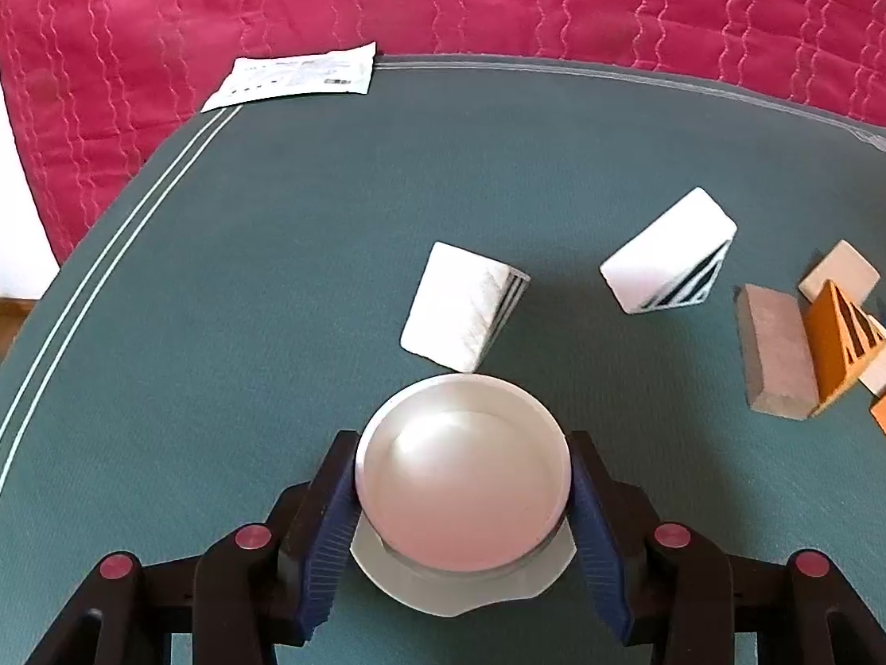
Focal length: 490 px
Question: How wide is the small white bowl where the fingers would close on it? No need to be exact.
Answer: 45 millimeters.

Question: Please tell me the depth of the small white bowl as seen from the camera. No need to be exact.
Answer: 101 millimeters.

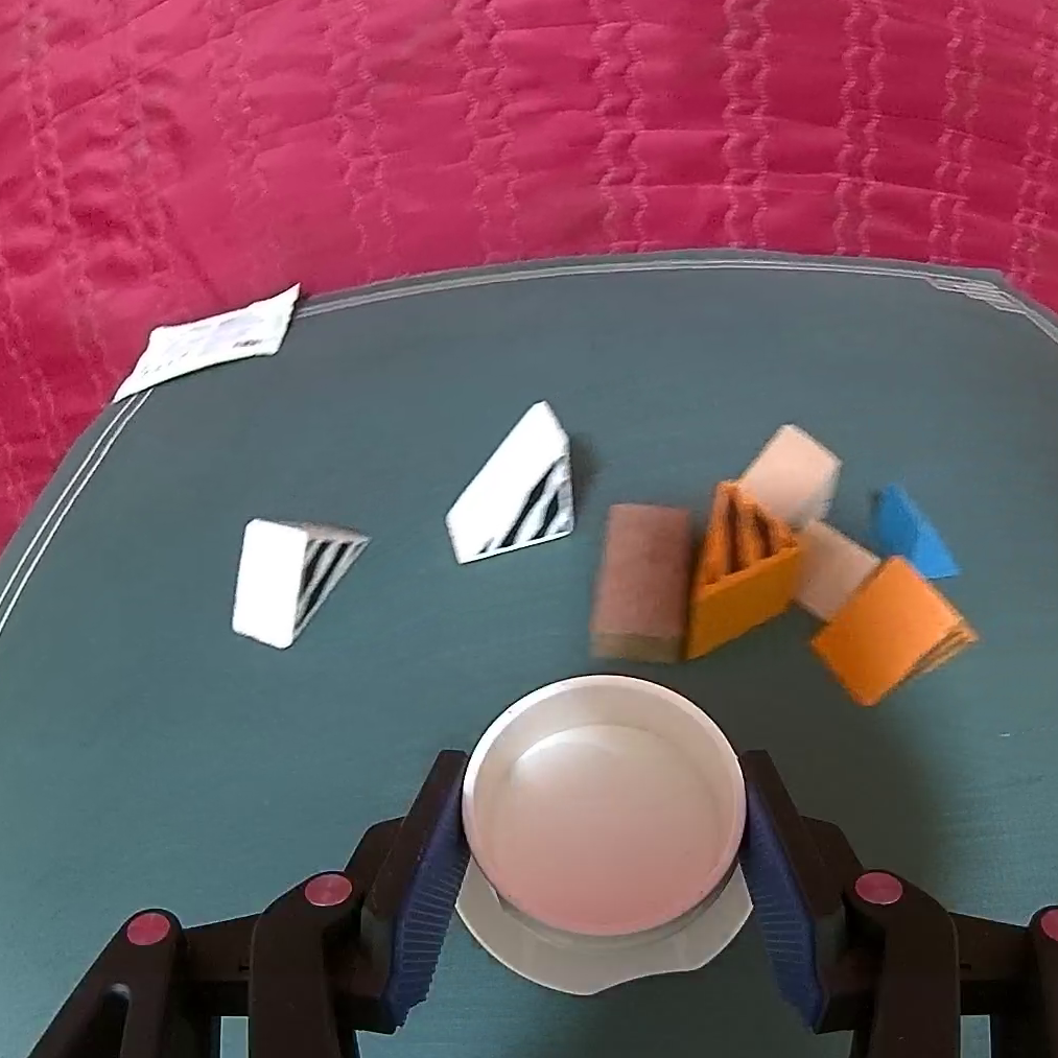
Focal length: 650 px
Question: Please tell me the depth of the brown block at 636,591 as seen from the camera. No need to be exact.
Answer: 201 millimeters.

